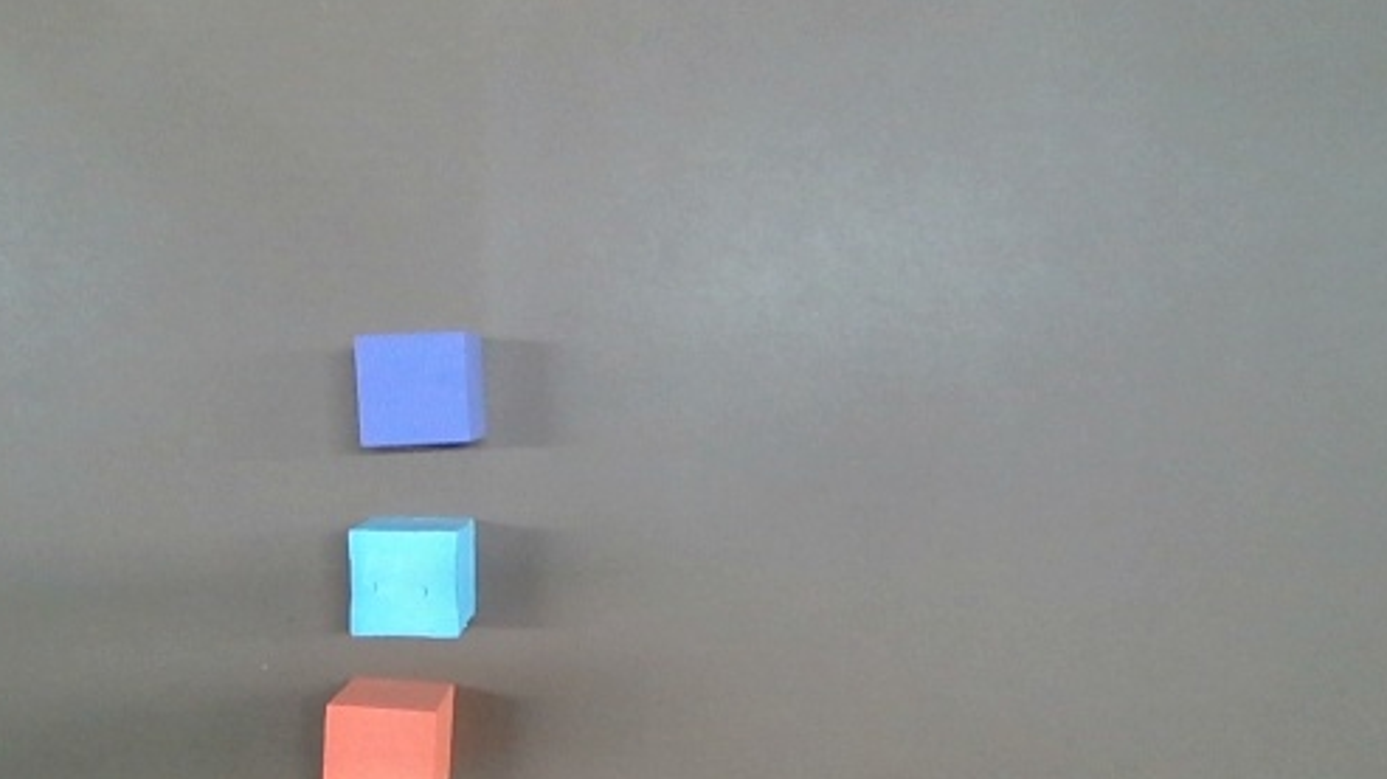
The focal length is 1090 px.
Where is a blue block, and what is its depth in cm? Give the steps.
Pixel: (409, 561)
Edge pixels: (412, 518), (412, 636)
Size in pixels = 636 - 518 = 118 px
Actual size: about 6.6 cm
Depth = focal length * actual size / size in pixels = 1090 * 6.6 / 118 = 61.0 cm
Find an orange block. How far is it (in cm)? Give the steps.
Pixel: (386, 724)
Edge pixels: (324, 741), (447, 750)
Size in pixels = sqrt((447 - 324)^2 + (750 - 741)^2) = 123 px
Actual size: about 6.8 cm
Depth = focal length * actual size / size in pixels = 1090 * 6.8 / 123 = 60.3 cm
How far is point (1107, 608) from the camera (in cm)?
65.3
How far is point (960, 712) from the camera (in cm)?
66.1
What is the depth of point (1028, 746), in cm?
66.2
